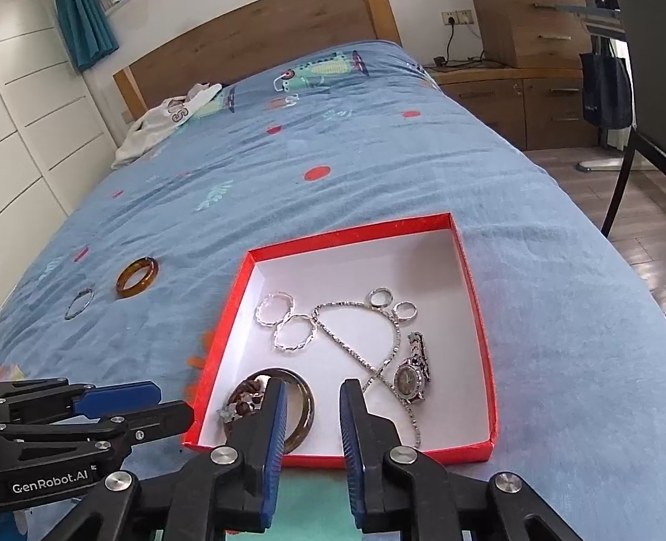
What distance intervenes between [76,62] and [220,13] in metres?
0.95

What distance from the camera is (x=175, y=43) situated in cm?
146.1

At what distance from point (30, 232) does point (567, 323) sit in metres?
1.85

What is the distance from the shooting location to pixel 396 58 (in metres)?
1.21

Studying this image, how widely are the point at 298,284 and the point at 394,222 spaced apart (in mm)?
112

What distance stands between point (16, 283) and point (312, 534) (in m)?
1.63

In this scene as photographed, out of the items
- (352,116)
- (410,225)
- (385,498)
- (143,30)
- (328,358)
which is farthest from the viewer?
(143,30)

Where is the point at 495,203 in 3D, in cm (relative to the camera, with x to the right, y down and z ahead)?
(18.4, -7.8, 35.8)

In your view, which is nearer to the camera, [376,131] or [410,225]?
[410,225]

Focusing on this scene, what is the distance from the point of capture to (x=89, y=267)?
551 millimetres

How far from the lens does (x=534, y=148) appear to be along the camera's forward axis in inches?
57.15

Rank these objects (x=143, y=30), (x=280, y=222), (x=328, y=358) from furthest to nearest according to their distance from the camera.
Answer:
(x=143, y=30)
(x=280, y=222)
(x=328, y=358)

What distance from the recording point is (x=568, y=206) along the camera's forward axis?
34.5 cm

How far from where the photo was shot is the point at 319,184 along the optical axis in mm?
506

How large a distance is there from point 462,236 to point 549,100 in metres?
1.54

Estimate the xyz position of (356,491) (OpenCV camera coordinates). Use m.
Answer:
(0.006, 0.050, 0.068)

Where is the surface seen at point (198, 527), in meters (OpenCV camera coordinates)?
(-0.024, 0.047, 0.048)

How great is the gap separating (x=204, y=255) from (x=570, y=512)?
1.534 feet

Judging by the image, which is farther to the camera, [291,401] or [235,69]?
[235,69]

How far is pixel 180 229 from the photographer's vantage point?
531mm

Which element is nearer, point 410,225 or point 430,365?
point 430,365

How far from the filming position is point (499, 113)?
4.499ft

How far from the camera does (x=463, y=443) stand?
184 millimetres
